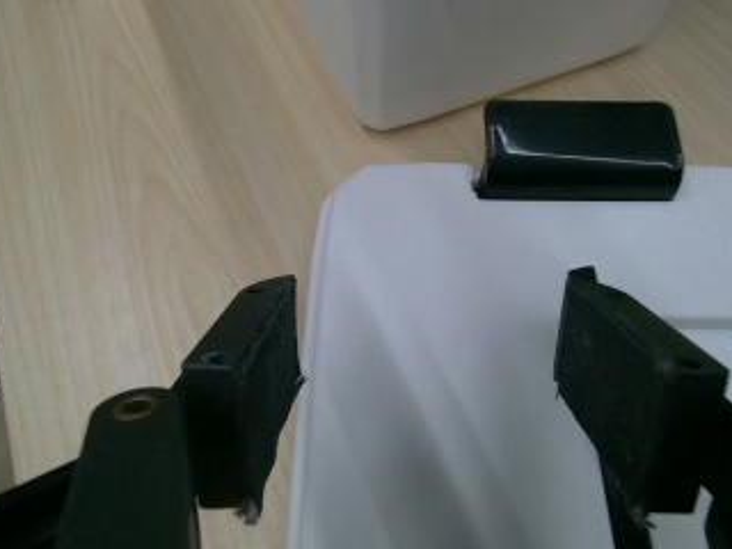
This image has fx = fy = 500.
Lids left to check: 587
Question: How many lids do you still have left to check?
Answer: 587 lids

Question: Tell me how far into the scene point [170, 191] sits, measured from the camera. Use a full sentence.
Answer: Measured from the camera, point [170, 191] is 0.215 m away.

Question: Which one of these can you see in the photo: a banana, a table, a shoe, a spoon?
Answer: Table

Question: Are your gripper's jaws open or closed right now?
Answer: Open

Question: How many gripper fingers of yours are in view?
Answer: Two fingers

Question: Please report the distance between the lens and the glossy black clasp seen at [579, 149]. Use a full sentence.
Answer: Judging by eye, the glossy black clasp seen at [579, 149] is 0.165 m from the camera.

